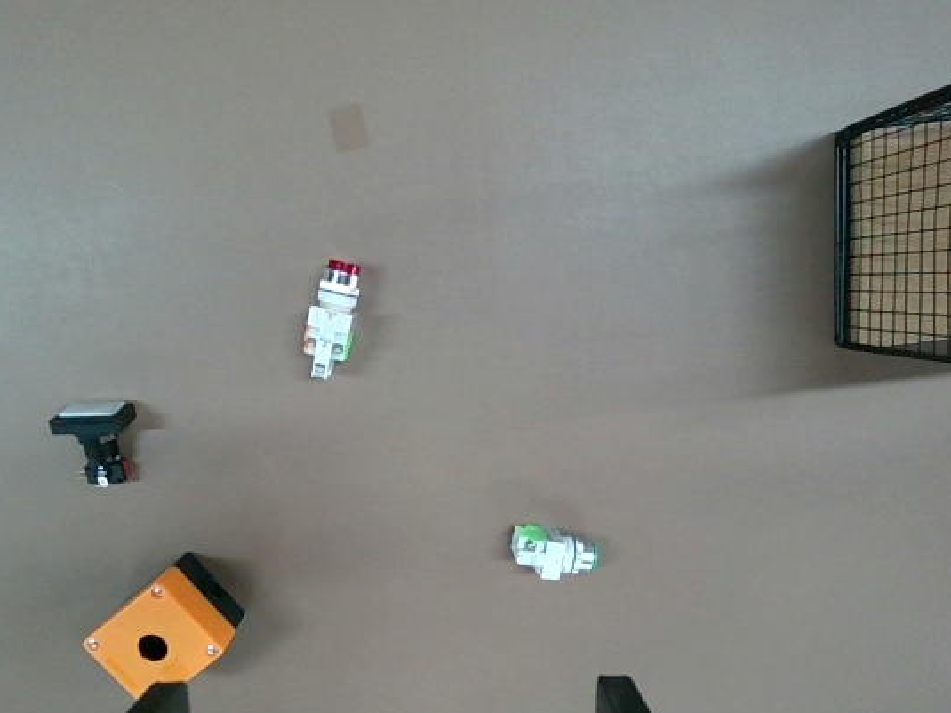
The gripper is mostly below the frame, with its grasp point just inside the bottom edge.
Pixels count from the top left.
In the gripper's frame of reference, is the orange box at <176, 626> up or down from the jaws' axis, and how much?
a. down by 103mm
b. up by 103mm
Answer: a. down by 103mm
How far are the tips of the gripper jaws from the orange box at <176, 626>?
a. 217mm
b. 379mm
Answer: b. 379mm
